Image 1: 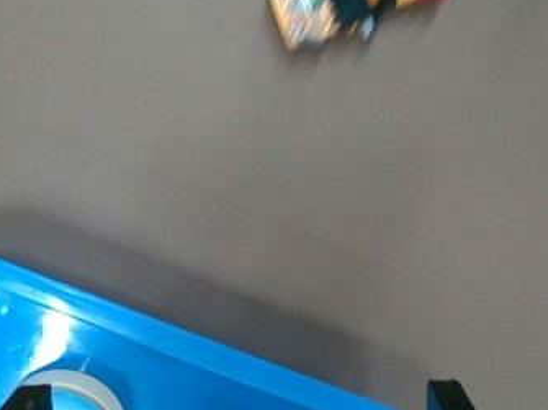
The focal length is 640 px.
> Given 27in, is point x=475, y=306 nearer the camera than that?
yes
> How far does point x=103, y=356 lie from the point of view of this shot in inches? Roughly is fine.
13in
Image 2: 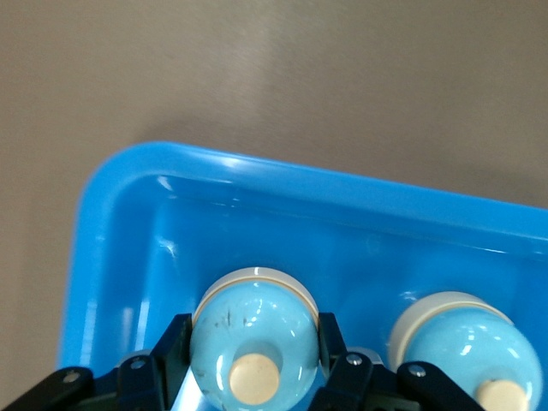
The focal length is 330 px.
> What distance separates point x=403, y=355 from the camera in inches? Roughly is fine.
6in
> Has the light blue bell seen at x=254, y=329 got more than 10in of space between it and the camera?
no
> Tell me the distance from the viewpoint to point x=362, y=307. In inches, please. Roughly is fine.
7in
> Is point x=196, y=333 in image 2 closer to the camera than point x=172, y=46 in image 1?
yes
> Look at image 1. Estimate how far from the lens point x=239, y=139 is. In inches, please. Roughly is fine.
12in
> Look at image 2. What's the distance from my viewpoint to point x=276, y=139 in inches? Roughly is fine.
7in
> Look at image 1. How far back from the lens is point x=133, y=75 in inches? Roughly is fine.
11in
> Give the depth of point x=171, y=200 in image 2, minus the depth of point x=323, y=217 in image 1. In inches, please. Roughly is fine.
-6in
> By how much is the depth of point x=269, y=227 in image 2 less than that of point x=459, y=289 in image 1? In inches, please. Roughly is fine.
6in
